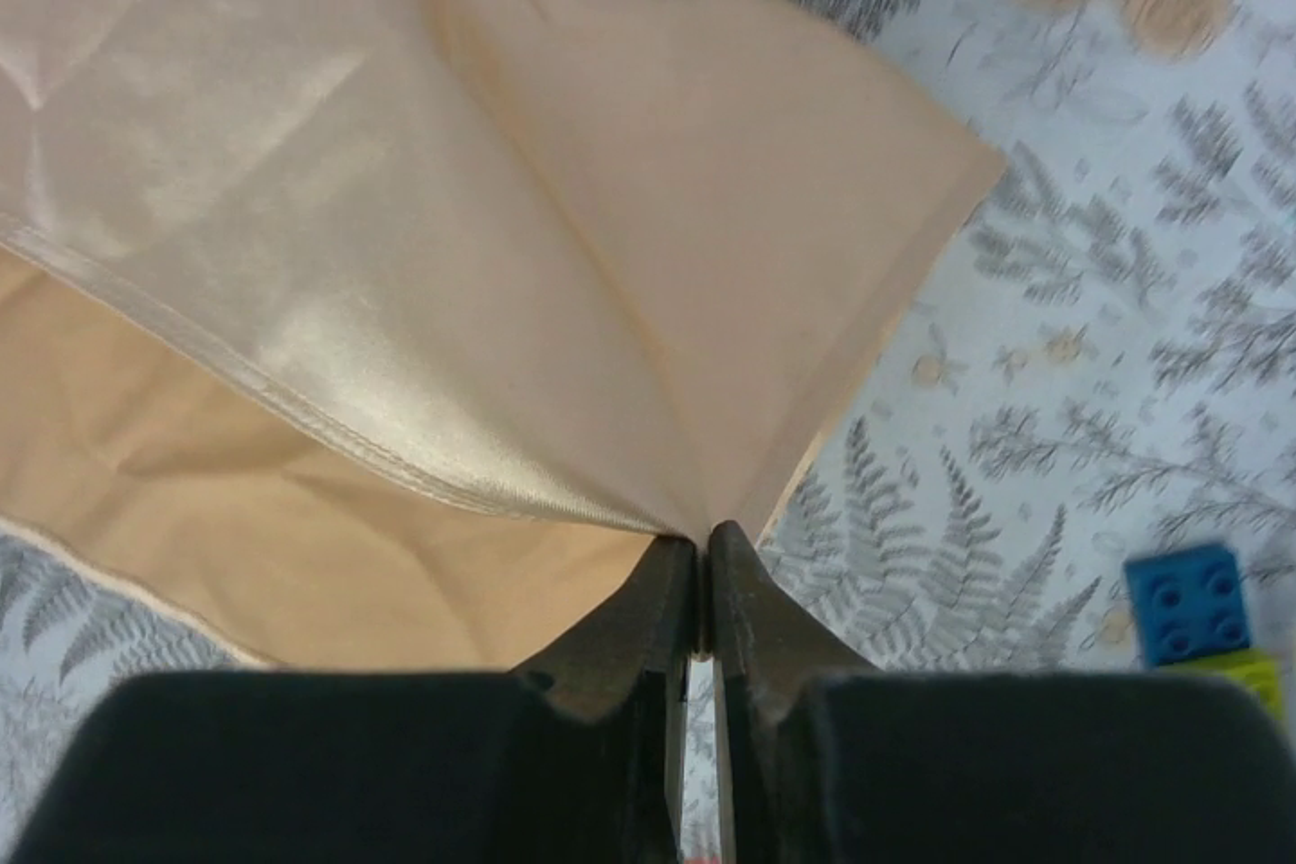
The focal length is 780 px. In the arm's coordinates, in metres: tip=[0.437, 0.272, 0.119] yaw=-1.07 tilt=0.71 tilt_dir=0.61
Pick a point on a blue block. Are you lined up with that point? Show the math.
Blue block: at (1190, 603)
Where the gripper would land, going straight down: (736, 439)
Error right in the image ≈ 0.145 m
Error up in the image ≈ -0.050 m
Image right, in the arm's axes = (cos(yaw), sin(yaw)) = (cos(-1.07), sin(-1.07)) = (0.480, -0.877)
Image up, in the arm's axes = (-sin(yaw), cos(yaw)) = (0.877, 0.480)
Move = error right × image right + error up × image up = 0.145 × (0.480, -0.877) + (-0.050) × (0.877, 0.480) = (0.026, -0.151) m
Goal = tip + move = (0.437, 0.272) + (0.026, -0.151) = (0.463, 0.121) m
Length of the move = √(0.026² + (-0.151)²) = 0.153 m
Lined up (within 0.02 m)? 0.153 ≥ 0.02, so no
